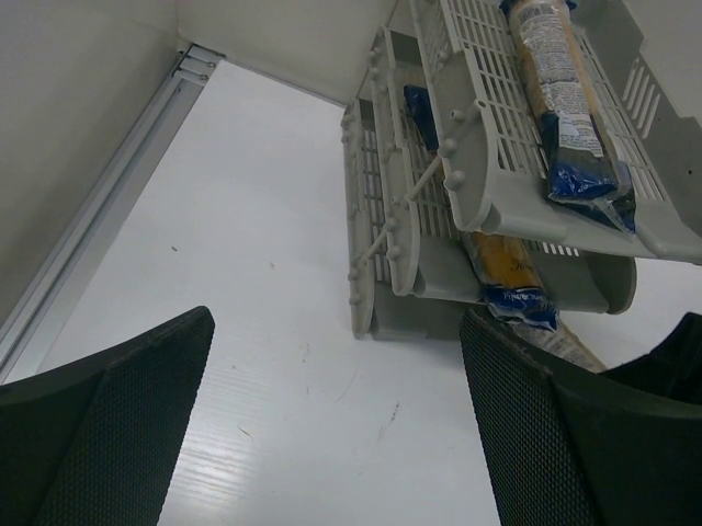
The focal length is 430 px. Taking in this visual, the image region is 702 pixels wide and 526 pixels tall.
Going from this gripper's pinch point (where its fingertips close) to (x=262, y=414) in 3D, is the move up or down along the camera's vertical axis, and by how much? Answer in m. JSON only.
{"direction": "down", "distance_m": 0.117}

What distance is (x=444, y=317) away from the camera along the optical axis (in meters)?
0.496

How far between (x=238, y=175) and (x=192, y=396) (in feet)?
1.361

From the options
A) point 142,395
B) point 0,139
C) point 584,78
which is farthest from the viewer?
point 584,78

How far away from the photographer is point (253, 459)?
1.213ft

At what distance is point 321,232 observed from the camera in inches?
20.00

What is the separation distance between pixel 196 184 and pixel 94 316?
180mm

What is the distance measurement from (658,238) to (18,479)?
39.0 cm

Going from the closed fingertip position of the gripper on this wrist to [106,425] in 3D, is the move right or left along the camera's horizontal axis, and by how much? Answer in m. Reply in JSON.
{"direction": "left", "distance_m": 0.043}

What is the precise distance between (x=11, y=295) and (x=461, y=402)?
44.5 centimetres

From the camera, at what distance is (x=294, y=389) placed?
0.410 m

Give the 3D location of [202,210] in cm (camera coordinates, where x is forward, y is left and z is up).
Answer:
(47.1, 16.3, 6.2)

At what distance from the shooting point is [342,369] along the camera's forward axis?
0.434 m

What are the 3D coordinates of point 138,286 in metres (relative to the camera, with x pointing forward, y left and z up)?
(0.410, 0.203, -0.019)

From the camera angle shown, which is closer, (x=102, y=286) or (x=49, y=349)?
(x=49, y=349)

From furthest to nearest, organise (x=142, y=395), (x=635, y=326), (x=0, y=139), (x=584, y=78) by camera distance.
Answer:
(x=635, y=326), (x=584, y=78), (x=0, y=139), (x=142, y=395)

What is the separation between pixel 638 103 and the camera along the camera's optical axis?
16.98 inches

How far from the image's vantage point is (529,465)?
90 mm

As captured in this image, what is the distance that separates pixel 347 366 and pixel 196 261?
188 millimetres

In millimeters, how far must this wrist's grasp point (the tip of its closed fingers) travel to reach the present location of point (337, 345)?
303

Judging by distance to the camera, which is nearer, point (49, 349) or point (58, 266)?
point (49, 349)

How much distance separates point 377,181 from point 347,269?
0.109 meters

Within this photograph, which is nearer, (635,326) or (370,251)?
(370,251)

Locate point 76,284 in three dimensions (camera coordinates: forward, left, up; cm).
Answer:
(40.1, 25.8, -1.6)

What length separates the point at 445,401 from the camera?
0.454 meters

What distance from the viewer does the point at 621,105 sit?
44.2 centimetres

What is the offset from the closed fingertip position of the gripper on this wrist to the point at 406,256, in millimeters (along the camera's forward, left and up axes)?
(207, -52, 25)
